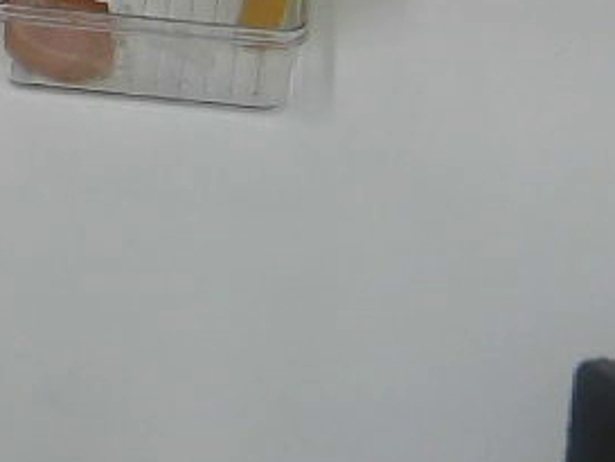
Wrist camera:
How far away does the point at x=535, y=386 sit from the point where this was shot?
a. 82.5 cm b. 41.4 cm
b.
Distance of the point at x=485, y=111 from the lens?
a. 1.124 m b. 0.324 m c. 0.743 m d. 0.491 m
d.
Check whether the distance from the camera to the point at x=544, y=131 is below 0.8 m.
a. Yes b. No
a.
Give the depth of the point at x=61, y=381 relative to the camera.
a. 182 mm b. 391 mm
b.
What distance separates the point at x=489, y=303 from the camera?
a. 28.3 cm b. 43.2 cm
b.
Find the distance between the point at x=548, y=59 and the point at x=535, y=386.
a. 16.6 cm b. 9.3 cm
a.
